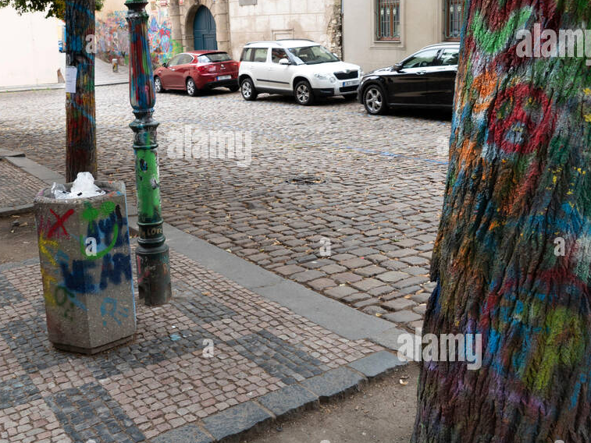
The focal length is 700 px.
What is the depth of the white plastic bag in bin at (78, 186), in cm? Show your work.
Edges: (51, 189), (105, 192)
Actual size ≈ 36.9 cm
Size in the image = √((105 − 51)² + (192 − 189)²) = 54 px
Depth = focal length × actual size / size in the image = 700 × 36.9 / 54 = 478.3 cm
